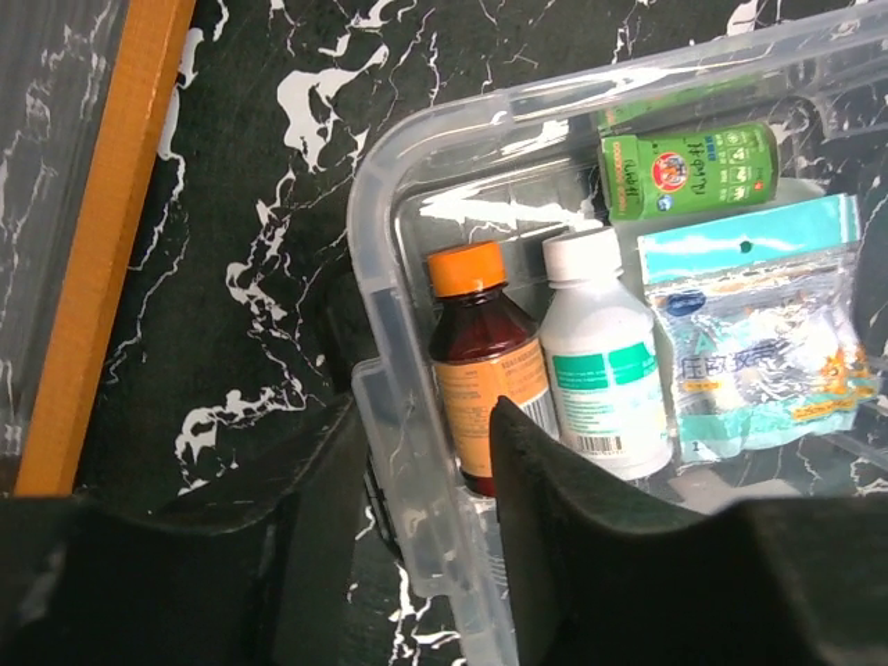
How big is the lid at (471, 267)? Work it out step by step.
True size ≈ 2.8 cm
Edges: (432, 278), (503, 260)
Size in the image = sqrt((503 - 432)^2 + (278 - 260)^2) = 73 px
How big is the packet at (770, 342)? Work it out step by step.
True size ≈ 9.2 cm
Edges: (744, 216), (791, 440)
Size in the image = sqrt((791 - 744)^2 + (440 - 216)^2) = 229 px
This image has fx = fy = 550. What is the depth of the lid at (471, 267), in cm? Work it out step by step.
Depth = focal length * true size / size in the image = 550 * 2.8 / 73 = 21.1 cm
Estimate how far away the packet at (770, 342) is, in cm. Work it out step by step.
Depth = focal length * true size / size in the image = 550 * 9.2 / 229 = 22.1 cm
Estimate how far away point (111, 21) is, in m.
0.206
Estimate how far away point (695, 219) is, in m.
0.217
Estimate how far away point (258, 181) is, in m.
0.227
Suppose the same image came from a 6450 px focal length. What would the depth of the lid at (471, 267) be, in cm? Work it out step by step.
Depth = focal length * true size / size in the image = 6450 * 2.8 / 73 = 247.4 cm
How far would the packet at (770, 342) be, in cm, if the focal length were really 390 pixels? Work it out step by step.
Depth = focal length * true size / size in the image = 390 * 9.2 / 229 = 15.7 cm
